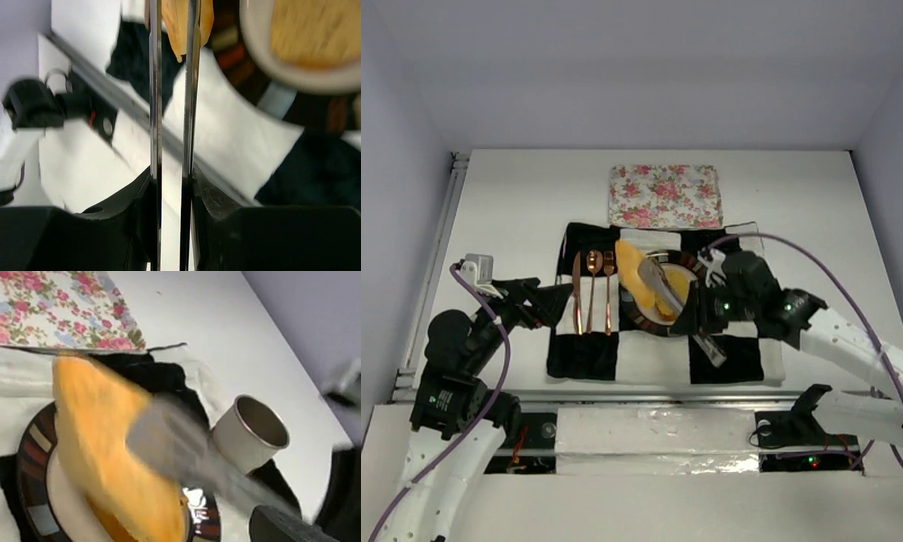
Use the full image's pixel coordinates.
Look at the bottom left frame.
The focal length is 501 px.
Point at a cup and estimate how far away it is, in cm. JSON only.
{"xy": [246, 431], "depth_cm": 53.0}
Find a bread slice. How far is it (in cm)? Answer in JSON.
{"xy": [99, 447], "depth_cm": 34.2}
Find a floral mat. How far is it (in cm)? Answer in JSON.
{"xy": [4, 275], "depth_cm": 59.2}
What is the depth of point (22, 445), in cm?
43.5
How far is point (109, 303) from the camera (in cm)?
67.6
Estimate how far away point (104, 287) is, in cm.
69.1
